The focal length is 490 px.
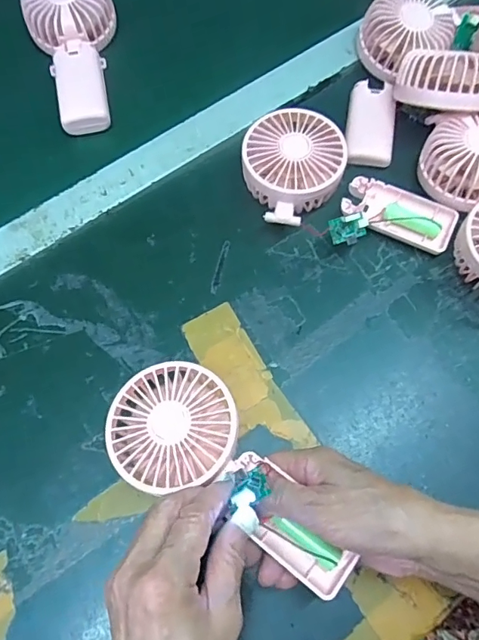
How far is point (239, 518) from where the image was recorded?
0.28m

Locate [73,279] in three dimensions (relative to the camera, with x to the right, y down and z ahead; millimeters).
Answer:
(-140, -34, 410)

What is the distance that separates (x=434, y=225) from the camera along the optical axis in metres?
0.41

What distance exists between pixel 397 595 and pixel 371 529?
9.2cm

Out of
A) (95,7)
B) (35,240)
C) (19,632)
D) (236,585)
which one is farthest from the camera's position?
(95,7)

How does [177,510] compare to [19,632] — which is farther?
[19,632]

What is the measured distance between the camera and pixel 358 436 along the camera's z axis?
1.189 ft

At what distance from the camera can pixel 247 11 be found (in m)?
0.58

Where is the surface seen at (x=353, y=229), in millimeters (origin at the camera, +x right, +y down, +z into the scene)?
(93, -74, 397)

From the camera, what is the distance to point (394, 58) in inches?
18.30

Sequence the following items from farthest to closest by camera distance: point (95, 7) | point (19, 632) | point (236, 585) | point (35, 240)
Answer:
point (95, 7), point (35, 240), point (19, 632), point (236, 585)

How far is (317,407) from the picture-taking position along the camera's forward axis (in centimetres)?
37.2

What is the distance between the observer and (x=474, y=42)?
46.7cm

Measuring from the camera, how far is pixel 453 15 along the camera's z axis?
474 millimetres

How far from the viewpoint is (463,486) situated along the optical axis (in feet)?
1.14

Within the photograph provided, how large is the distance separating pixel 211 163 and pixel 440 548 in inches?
13.89

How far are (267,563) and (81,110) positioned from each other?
414 mm

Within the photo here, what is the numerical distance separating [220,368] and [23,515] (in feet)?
0.57

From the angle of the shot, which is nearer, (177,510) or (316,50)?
(177,510)

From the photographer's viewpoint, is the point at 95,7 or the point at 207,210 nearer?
the point at 207,210

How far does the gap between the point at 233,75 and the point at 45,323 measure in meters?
0.38

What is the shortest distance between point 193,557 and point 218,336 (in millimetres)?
180

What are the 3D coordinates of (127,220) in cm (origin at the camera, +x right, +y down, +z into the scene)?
(-9.9, -8.8, 43.1)
